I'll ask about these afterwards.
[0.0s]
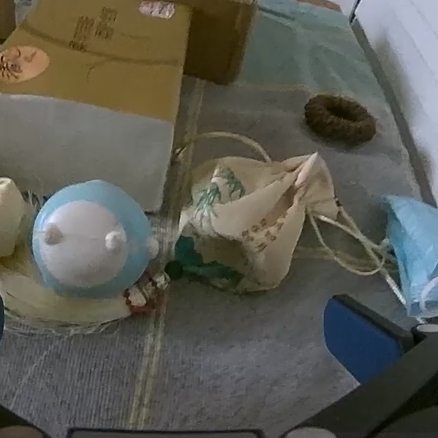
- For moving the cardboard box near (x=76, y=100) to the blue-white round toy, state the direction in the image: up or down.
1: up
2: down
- 2
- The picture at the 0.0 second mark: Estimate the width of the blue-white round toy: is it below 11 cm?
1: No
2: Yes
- 2
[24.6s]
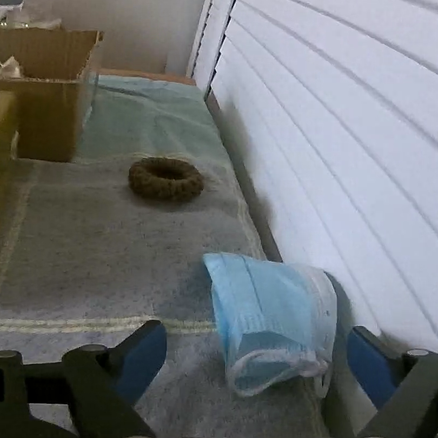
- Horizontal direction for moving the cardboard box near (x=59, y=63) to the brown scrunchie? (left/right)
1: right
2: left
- 1
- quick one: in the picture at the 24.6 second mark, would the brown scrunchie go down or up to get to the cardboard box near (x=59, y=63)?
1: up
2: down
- 1
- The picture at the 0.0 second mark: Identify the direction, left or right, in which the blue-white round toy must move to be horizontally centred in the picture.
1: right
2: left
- 1
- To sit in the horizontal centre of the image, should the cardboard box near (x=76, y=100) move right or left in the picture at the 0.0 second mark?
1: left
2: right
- 2
